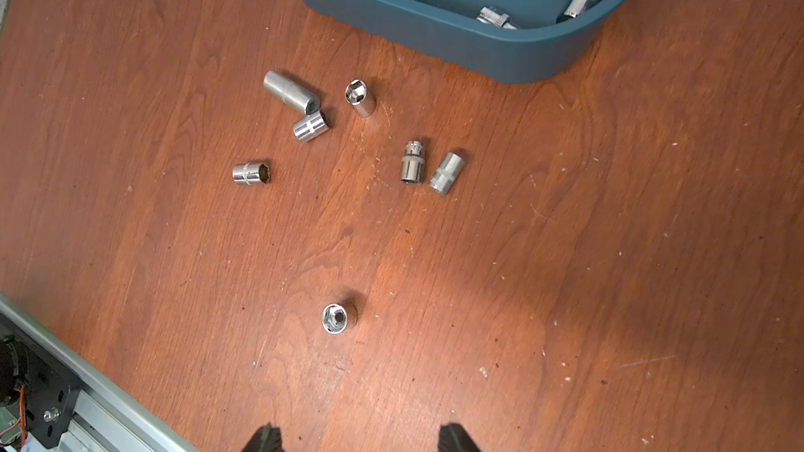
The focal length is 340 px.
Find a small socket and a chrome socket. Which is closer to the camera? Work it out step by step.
Small socket: pixel (413, 162), depth ≈ 22.6 cm
Chrome socket: pixel (298, 98), depth ≈ 25.9 cm
Compare the depths: 22.6 < 25.9
Closer: small socket
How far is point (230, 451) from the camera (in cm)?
27.4
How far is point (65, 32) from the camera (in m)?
0.390
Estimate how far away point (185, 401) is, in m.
0.294
